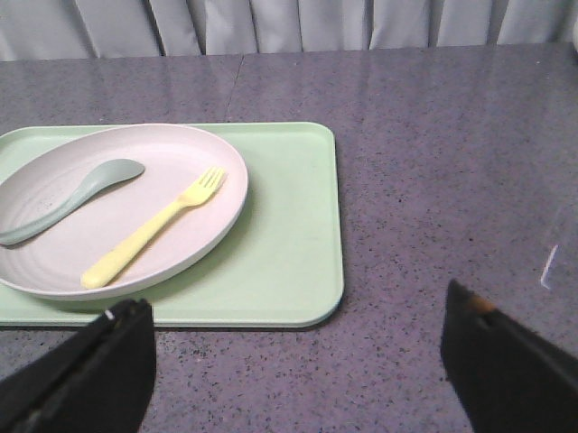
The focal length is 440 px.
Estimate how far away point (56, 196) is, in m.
0.422
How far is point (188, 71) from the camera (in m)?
0.644
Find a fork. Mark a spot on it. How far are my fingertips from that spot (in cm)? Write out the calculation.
Where the fingertips would meet: at (297, 328), depth ≈ 11.7 cm
Fork: at (115, 261), depth ≈ 34.9 cm
Ahead = object depth − fingertip depth = 34.9 − 11.7 = 23.2 cm
Right of the fingertips ≈ -13.7 cm
Down from the fingertips ≈ 1.1 cm
Distance = √(ahead² + right² + down²) = √(23.2² + (-13.7)² + 1.1²) = 27.0 cm
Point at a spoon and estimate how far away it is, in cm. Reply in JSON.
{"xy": [111, 171], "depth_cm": 42.4}
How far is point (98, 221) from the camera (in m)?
0.395
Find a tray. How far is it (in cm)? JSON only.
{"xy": [274, 274], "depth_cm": 34.2}
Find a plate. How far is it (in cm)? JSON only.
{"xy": [45, 266], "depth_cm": 35.7}
